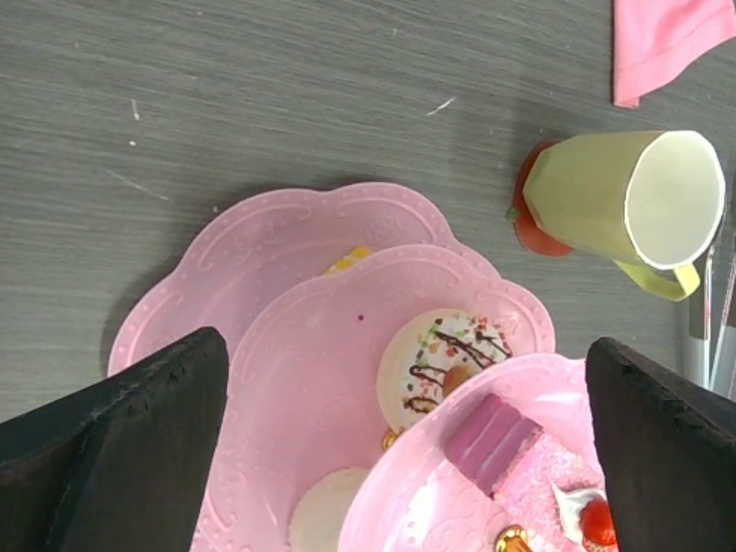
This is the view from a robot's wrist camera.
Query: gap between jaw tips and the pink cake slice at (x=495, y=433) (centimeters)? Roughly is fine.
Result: I estimate 7 cm.
